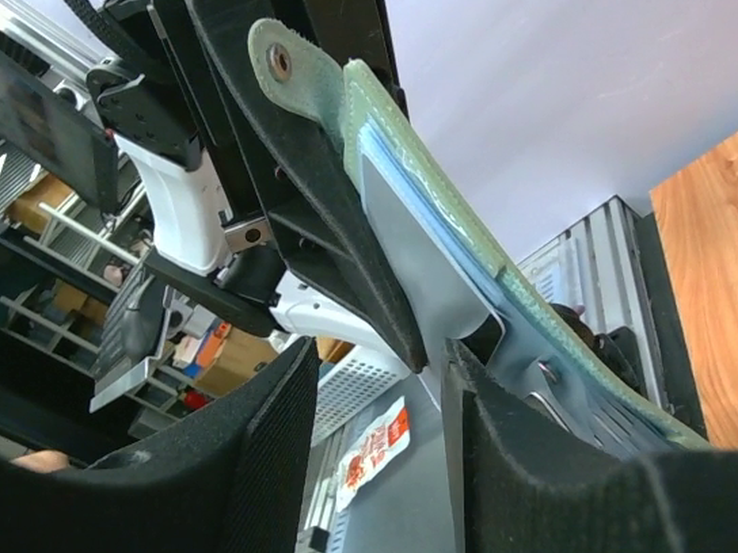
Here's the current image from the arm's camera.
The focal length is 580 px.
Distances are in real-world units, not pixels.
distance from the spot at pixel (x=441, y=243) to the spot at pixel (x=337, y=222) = 4.6 centimeters
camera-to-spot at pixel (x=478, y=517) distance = 7.8 centimeters
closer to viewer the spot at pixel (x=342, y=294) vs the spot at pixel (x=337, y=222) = the spot at pixel (x=337, y=222)
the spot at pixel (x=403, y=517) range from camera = 67.6 centimeters
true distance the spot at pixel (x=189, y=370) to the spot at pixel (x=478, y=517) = 447.5 centimeters
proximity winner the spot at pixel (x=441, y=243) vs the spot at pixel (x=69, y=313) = the spot at pixel (x=441, y=243)
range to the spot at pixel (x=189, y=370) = 430.8 centimeters
